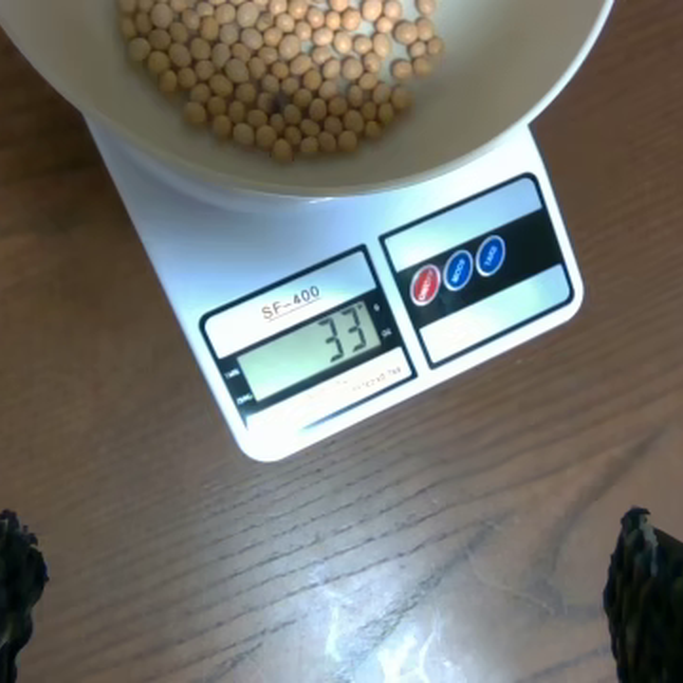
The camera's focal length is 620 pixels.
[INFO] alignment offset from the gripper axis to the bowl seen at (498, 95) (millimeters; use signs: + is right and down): 48, -59
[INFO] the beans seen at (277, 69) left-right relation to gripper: left
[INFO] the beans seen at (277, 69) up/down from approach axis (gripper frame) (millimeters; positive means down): -64
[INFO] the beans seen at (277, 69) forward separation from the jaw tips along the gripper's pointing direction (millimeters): 147
